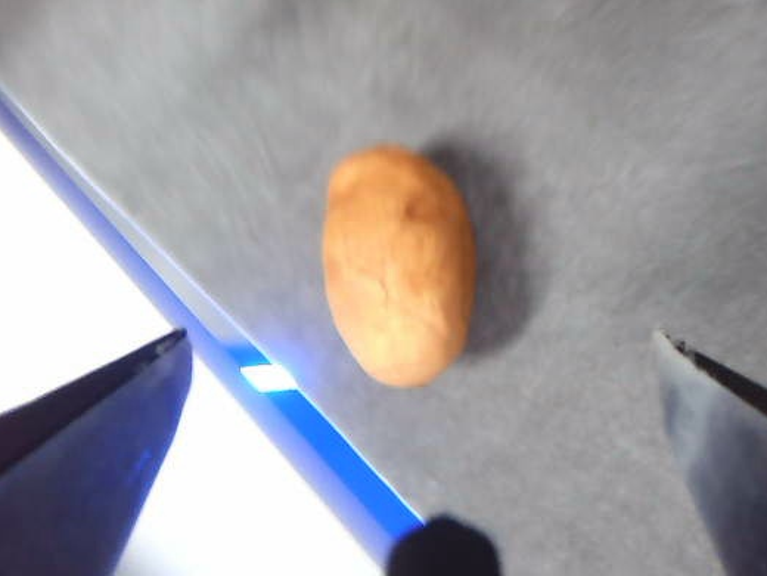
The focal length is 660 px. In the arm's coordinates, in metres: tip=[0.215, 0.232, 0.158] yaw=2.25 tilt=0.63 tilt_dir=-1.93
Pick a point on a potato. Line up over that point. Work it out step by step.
Potato: at (398, 244)
Going straight down, the gripper lands at: (557, 340)
Offset right in the picture ≈ -0.047 m
Offset up in the picture ≈ 0.034 m
Picture right, in the arm's axes = (cos(yaw), sin(yaw)) = (cos(2.25), sin(2.25)) = (-0.628, 0.778)
Picture up, in the arm's axes = (-sin(yaw), cos(yaw)) = (-0.778, -0.628)
Move = offset right · picture right + offset up · picture up = -0.047 · (-0.628, 0.778) + 0.034 · (-0.778, -0.628) = (0.003, -0.058) m
Target = tip + move = (0.215, 0.232) + (0.003, -0.058) = (0.218, 0.174) m
Length of the move = √(0.003² + (-0.058)²) = 0.058 m
Lined up already (within 0.02 m)? 0.058 ≥ 0.02, so no
